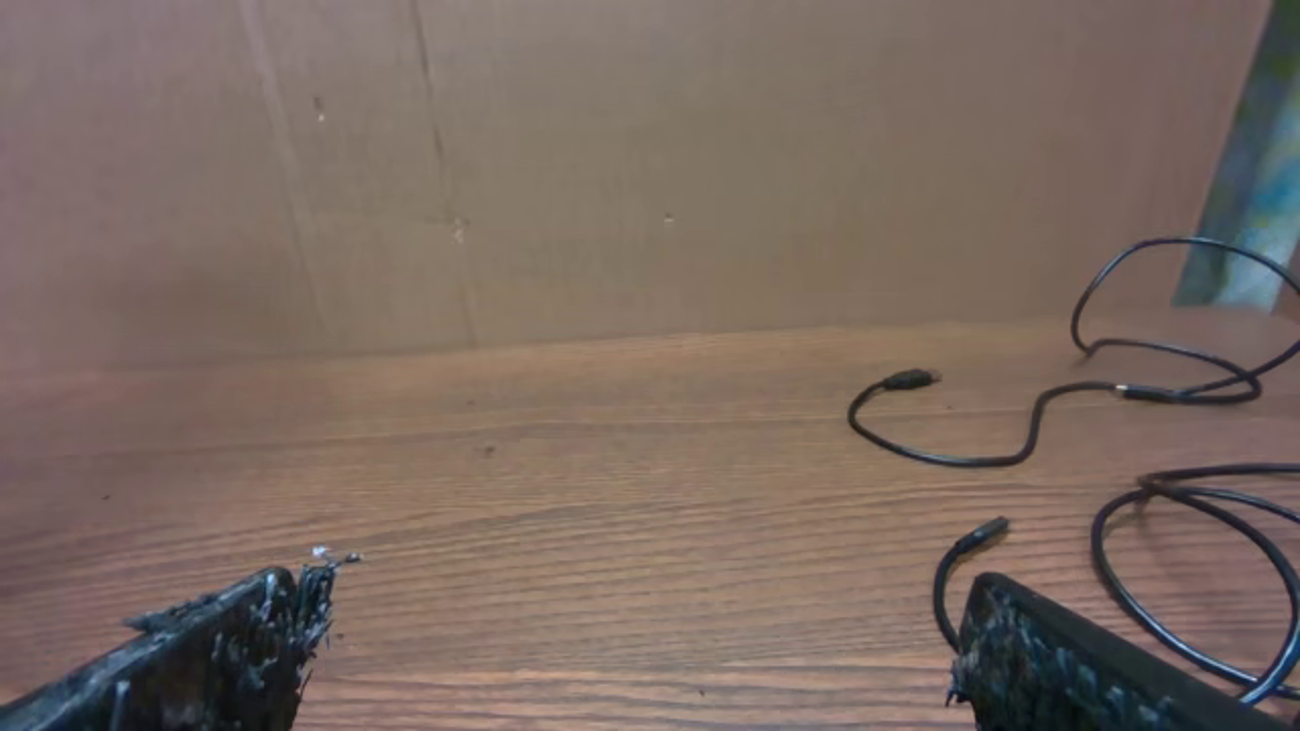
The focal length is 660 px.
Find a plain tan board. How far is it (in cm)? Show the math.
Location: (742, 163)
Opposite edges: (451, 171), (1209, 171)
Span in the image = 1209 - 451 = 758 px
Physical span ≈ 65.1 cm
Distance = focal length * physical span / span in the image = 660 * 65.1 / 758 = 56.7 cm
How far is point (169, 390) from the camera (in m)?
0.603
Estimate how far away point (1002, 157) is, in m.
0.557
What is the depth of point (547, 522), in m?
0.395
